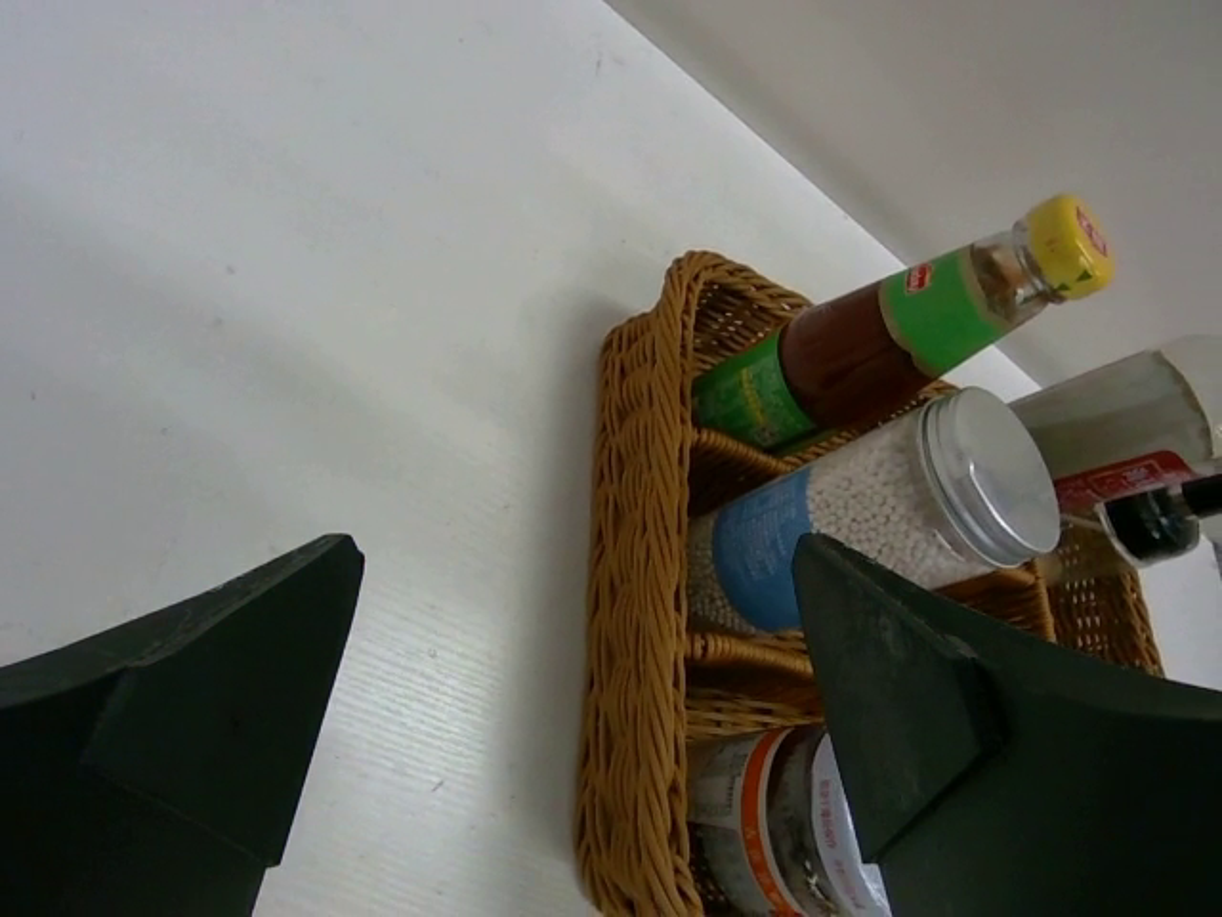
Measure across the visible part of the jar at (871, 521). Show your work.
Physical size ≈ 12.2 cm
Edges: (714, 579), (1040, 459)
Size in the image = sqrt((1040 - 714)^2 + (579 - 459)^2) = 347 px
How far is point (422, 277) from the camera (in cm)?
33.1
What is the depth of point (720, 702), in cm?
33.0
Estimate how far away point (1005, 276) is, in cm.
24.1
